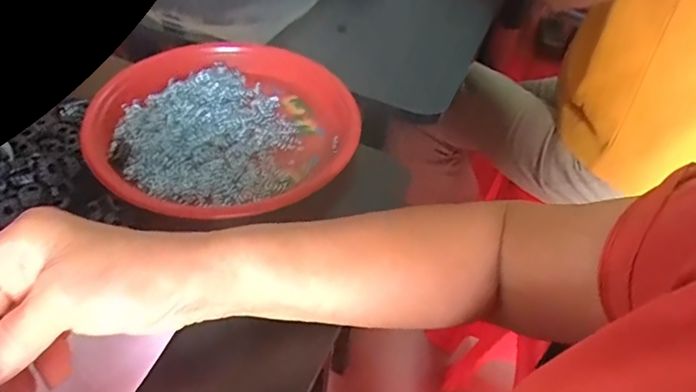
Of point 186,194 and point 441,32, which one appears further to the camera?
point 441,32

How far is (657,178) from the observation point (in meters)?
0.927

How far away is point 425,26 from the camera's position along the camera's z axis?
3.434 feet

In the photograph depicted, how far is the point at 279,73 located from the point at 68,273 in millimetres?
332

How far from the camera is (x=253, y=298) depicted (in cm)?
27.2

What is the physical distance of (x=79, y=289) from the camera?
0.724 ft

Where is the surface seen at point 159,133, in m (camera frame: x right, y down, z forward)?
(-0.166, -0.055, 0.419)

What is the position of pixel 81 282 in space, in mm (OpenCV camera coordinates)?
(-124, 40, 221)

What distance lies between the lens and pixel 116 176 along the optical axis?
1.241 ft

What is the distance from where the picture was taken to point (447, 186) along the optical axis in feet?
3.056

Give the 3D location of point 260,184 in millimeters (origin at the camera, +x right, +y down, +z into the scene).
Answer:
(-75, -10, 403)

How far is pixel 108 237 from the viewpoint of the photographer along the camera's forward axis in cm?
23.7

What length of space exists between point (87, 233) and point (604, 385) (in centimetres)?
25.3

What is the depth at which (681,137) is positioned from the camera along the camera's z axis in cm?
79.8

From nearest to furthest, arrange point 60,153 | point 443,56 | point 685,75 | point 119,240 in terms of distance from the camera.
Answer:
point 119,240 < point 60,153 < point 685,75 < point 443,56

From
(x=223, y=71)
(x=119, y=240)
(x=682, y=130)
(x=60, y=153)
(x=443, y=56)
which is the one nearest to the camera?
(x=119, y=240)

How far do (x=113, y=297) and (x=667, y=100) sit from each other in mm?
723

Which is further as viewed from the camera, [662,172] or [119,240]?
[662,172]

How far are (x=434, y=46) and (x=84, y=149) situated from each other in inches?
33.01

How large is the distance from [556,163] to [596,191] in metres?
0.079

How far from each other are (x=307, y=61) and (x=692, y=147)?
739 millimetres

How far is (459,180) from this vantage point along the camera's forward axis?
3.029 feet

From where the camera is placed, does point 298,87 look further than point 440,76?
No
